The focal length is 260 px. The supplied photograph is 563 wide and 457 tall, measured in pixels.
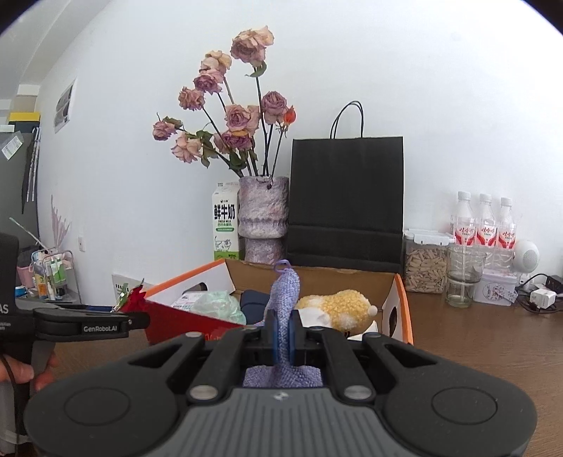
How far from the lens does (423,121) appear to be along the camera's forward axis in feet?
1.679

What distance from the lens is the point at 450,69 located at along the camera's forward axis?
440mm

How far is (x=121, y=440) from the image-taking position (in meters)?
0.034

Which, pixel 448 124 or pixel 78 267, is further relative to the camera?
pixel 78 267

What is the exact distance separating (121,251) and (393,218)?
112.2 centimetres

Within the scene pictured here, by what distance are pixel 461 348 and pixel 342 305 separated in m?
0.192

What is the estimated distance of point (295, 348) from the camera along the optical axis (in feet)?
0.296

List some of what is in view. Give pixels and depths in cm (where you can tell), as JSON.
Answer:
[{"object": "glass", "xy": [465, 278]}, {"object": "box", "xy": [175, 313], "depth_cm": 27.8}, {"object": "purple woven pouch", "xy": [285, 299], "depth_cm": 13.3}]

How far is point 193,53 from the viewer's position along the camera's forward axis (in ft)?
2.318

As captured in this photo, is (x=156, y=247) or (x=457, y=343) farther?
(x=156, y=247)

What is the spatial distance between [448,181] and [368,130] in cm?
23.2

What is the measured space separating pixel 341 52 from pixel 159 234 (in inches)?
34.30

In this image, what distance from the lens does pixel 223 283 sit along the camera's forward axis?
0.487 metres

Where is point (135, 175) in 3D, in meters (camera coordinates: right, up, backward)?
(-0.602, 0.322, -0.920)

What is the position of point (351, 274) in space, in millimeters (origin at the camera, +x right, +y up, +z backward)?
(116, -34, -426)

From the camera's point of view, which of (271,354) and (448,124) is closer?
(271,354)

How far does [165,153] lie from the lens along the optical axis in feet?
2.741

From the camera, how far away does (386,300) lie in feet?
1.337
